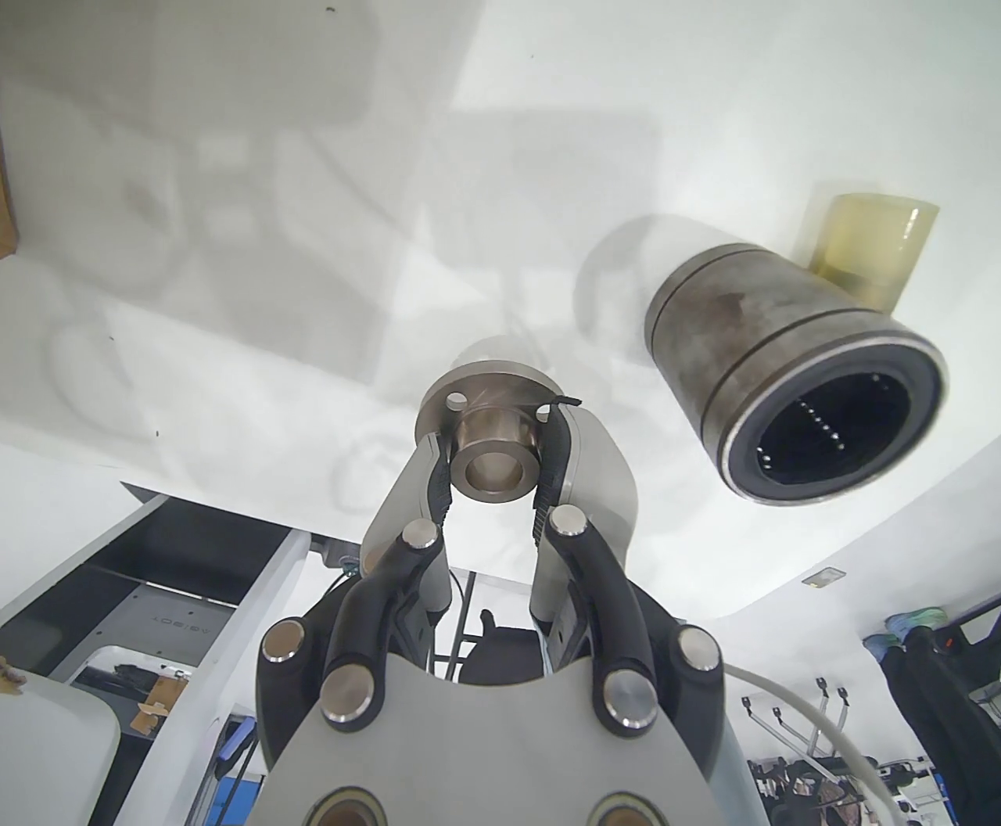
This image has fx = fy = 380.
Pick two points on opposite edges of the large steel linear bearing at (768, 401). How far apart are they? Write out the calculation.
Actual span ≈ 5.5 cm
Endpoints: (723, 481), (835, 286)
Span in the image = √((835 - 723)² + (481 - 286)²) = 225 px
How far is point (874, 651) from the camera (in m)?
1.439
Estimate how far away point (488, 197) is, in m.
0.117
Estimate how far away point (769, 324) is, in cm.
8.6
